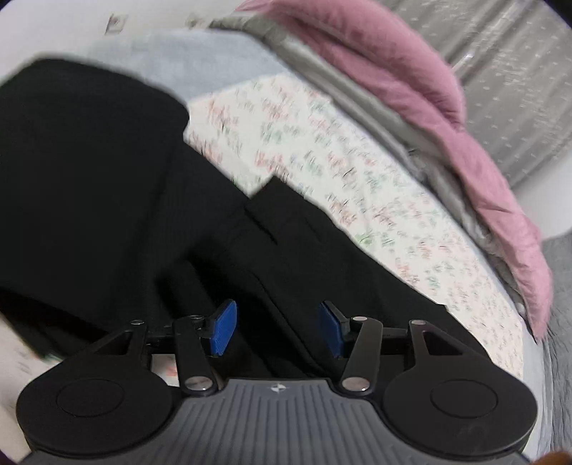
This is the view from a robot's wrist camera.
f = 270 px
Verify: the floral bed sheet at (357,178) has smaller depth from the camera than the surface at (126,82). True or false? False.
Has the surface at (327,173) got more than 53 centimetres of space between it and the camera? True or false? False.
